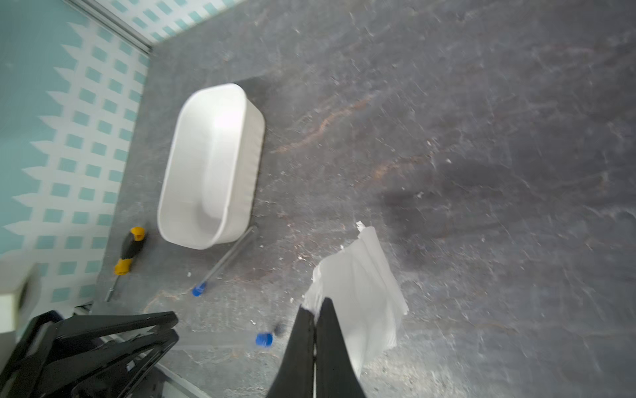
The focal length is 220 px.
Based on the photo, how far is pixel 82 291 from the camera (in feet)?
1.969

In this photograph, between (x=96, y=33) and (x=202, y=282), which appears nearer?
(x=202, y=282)

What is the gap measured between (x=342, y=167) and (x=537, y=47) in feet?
0.804

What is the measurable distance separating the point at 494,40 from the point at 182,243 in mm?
486

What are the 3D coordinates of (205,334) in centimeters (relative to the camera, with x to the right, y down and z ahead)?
(-18.0, 22.2, 37.4)

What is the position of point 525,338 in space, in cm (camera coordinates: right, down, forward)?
(19.6, 12.5, 20.5)

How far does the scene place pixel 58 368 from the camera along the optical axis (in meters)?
0.159

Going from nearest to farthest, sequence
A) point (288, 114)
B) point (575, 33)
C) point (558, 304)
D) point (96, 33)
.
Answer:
point (558, 304), point (575, 33), point (288, 114), point (96, 33)

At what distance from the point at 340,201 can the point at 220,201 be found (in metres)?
0.235

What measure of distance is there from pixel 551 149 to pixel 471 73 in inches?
4.45

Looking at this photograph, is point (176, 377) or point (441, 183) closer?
point (441, 183)

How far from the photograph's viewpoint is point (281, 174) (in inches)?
14.37

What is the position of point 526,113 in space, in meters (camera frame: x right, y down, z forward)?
(0.226, -0.078, 0.235)

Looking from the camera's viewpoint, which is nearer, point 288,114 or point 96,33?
point 288,114

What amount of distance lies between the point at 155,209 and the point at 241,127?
1.101 feet

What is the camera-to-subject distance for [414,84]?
29.3 cm

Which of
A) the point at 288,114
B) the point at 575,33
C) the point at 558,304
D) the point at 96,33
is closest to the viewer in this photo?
the point at 558,304

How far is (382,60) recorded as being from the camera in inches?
12.60

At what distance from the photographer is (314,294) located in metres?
0.093

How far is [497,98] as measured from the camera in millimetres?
249

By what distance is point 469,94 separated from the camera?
262 millimetres

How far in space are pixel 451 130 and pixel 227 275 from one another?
38.5 cm

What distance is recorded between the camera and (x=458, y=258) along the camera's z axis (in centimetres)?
23.8
